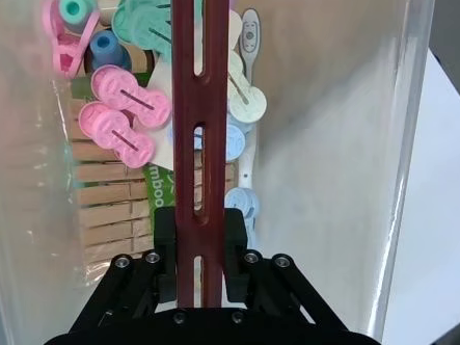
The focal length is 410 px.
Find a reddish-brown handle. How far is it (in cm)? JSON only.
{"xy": [198, 95], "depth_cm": 14.9}
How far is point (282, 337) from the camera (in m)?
0.114
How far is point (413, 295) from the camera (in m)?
0.456
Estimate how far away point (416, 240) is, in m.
0.446
